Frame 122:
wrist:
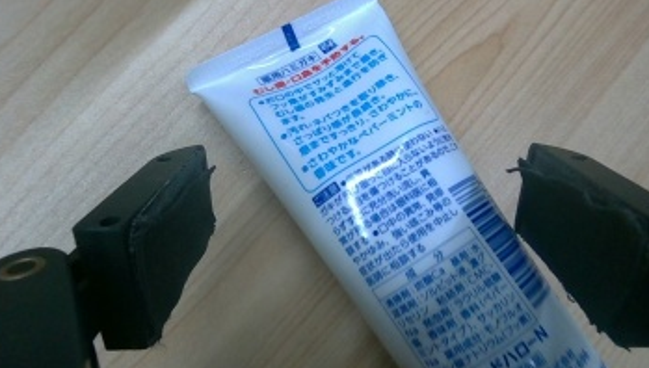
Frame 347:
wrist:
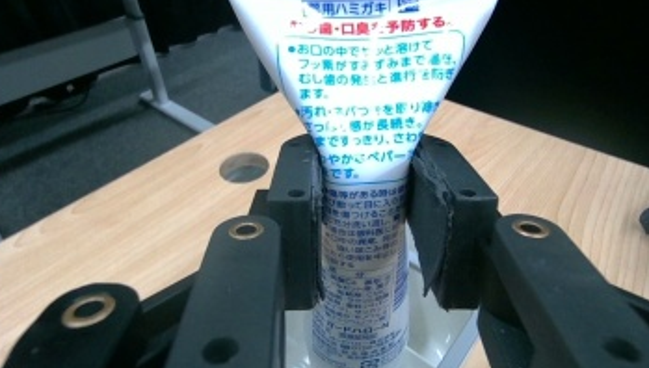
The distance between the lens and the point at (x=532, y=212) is 36 cm.
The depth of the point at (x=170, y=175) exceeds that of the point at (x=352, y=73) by 32 cm.
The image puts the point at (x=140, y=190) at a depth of 39 cm.
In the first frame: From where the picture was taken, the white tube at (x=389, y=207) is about 9 cm away.
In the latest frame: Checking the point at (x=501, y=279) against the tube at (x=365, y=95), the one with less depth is the point at (x=501, y=279).
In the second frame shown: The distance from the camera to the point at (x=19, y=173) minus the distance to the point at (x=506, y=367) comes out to 139 cm.
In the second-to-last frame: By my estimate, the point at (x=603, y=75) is 13 cm from the camera.
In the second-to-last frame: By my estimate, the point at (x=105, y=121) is 12 cm from the camera.
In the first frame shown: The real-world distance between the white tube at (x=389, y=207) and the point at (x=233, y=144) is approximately 5 cm.
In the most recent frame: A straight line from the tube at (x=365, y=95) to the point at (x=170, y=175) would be 36 cm long.
